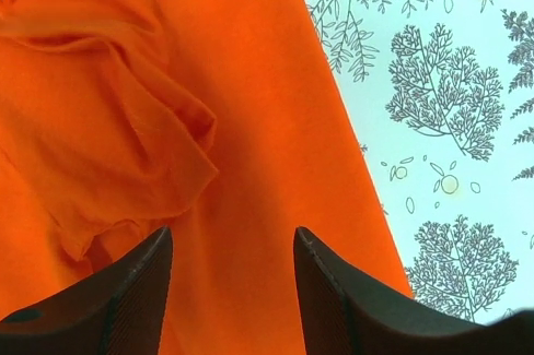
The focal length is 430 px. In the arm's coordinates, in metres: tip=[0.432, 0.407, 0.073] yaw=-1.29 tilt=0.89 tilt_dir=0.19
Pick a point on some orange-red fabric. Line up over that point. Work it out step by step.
Orange-red fabric: pixel (235, 133)
Going straight down, the gripper lands at: (222, 225)
Offset right in the image ≈ 0.006 m
Offset up in the image ≈ 0.041 m
Image right, in the arm's axes = (cos(yaw), sin(yaw)) = (cos(-1.29), sin(-1.29)) = (0.277, -0.961)
Image up, in the arm's axes = (-sin(yaw), cos(yaw)) = (0.961, 0.277)
Move = offset right × image right + offset up × image up = 0.006 × (0.277, -0.961) + 0.041 × (0.961, 0.277) = (0.041, 0.006) m
Target = tip + move = (0.432, 0.407) + (0.041, 0.006) = (0.473, 0.413) m
Distance to move = √(0.041² + 0.006²) = 0.041 m
Lined up before the move (within 0.02 m)? 0.041 ≥ 0.02, so no
